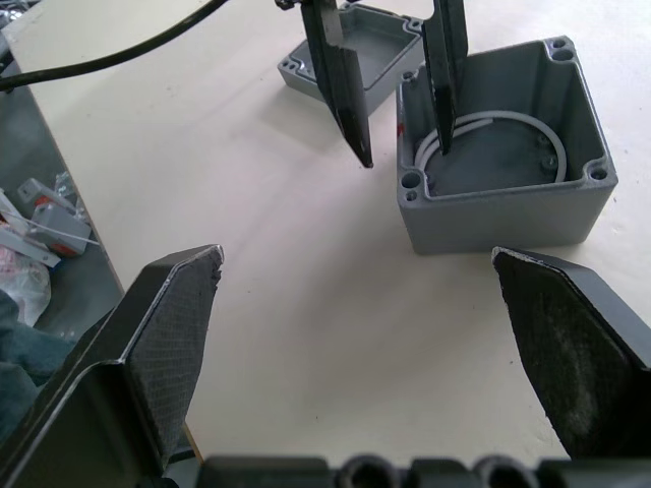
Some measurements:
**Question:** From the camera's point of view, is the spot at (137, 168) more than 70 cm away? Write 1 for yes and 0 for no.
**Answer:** 0

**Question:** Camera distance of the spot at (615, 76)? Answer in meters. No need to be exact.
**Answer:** It's 0.18 m away.

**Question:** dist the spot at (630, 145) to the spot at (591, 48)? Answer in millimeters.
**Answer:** The distance is about 64 mm.

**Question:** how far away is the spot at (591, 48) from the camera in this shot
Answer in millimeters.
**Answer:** The depth is 195 mm.

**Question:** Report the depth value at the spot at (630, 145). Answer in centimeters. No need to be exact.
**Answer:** It's 17 cm away.

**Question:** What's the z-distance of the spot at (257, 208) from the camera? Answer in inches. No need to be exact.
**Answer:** Roughly 9 in from the viewpoint.

